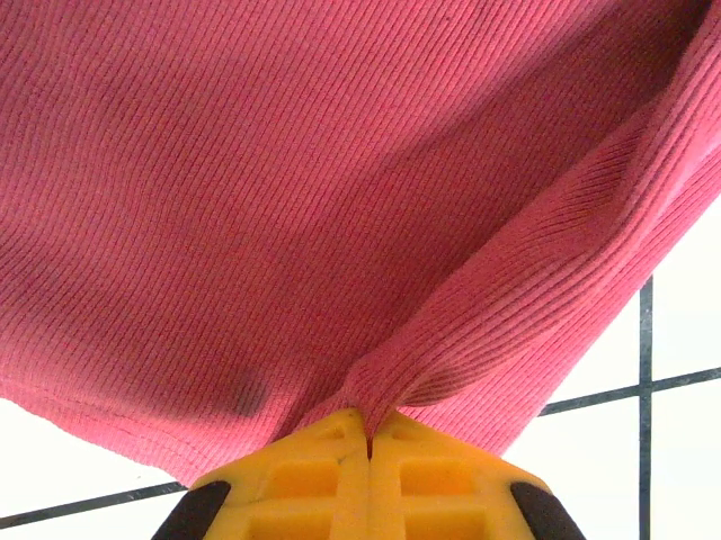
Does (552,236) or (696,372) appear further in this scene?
(696,372)

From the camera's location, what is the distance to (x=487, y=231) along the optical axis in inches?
4.12

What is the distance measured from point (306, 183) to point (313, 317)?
0.104 ft

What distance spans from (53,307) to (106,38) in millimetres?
58

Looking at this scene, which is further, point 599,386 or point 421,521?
point 599,386

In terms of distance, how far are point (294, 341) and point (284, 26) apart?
6.9cm

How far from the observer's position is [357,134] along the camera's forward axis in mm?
97

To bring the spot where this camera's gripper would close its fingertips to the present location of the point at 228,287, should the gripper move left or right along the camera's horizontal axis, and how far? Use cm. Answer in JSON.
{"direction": "left", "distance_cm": 3.2}

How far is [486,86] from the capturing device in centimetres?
9.6

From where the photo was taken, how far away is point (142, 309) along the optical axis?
0.336 ft

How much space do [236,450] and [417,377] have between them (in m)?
0.053

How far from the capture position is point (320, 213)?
0.334 ft

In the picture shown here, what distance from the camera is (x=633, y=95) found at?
99mm

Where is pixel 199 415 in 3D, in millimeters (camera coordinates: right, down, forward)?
(-38, 34, 106)

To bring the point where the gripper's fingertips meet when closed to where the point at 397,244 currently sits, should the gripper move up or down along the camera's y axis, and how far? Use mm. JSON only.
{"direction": "up", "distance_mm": 41}

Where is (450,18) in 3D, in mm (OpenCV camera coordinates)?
(19, -52, 91)

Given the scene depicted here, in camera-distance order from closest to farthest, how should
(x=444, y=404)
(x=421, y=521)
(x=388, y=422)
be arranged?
(x=421, y=521), (x=388, y=422), (x=444, y=404)

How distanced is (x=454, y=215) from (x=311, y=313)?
41 mm

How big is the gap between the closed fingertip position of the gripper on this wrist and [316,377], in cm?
2.0

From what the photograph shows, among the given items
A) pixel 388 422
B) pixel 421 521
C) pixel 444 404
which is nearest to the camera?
pixel 421 521

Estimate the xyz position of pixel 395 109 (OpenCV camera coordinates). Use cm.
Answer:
(0.8, -3.5, 9.5)

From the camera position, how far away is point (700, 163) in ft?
0.320

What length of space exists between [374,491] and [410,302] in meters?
0.052

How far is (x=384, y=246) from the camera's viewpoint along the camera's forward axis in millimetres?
105

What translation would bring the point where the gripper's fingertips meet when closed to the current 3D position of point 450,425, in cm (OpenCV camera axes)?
(2.1, 0.4, 1.7)

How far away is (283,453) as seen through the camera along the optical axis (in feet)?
0.238
